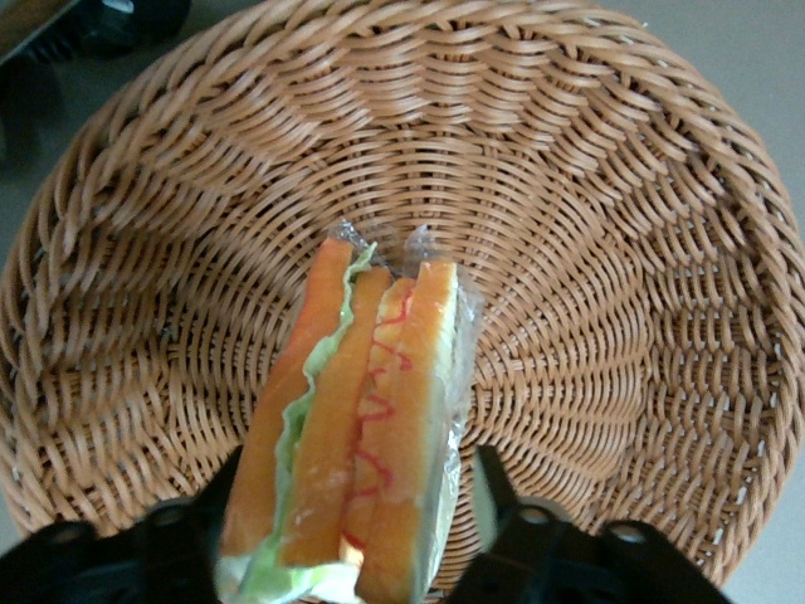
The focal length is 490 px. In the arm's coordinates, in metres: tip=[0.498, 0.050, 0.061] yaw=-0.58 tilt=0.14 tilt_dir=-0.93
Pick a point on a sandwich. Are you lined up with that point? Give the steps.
Sandwich: at (359, 529)
Spot straight below the gripper: (362, 408)
Error right in the image ≈ -0.006 m
Error up in the image ≈ 0.022 m, ignoring height (the point only appears below the landing spot because of the viewpoint)
Image right, in the arm's axes = (cos(yaw), sin(yaw)) = (cos(-0.58), sin(-0.58)) = (0.836, -0.548)
Image up, in the arm's axes = (-sin(yaw), cos(yaw)) = (0.548, 0.836)
Move = error right × image right + error up × image up = -0.006 × (0.836, -0.548) + 0.022 × (0.548, 0.836) = (0.007, 0.022) m
New position = tip + move = (0.498, 0.050) + (0.007, 0.022) = (0.505, 0.072) m
Length of the move = √(0.007² + 0.022²) = 0.023 m
Lined up (within 0.02 m)? 0.023 ≥ 0.02, so no
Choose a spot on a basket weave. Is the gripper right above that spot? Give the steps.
Basket weave: at (604, 252)
Spot straight below the gripper: (362, 408)
Error right in the image ≈ 0.105 m
Error up in the image ≈ 0.065 m
Image right, in the arm's axes = (cos(yaw), sin(yaw)) = (cos(-0.58), sin(-0.58)) = (0.836, -0.548)
Image up, in the arm's axes = (-sin(yaw), cos(yaw)) = (0.548, 0.836)
Move = error right × image right + error up × image up = 0.105 × (0.836, -0.548) + 0.065 × (0.548, 0.836) = (0.123, -0.003) m
New position = tip + move = (0.498, 0.050) + (0.123, -0.003) = (0.621, 0.047) m
Length of the move = √(0.123² + (-0.003)²) = 0.123 m
Lined up (within 0.02 m)? 0.123 ≥ 0.02, so no
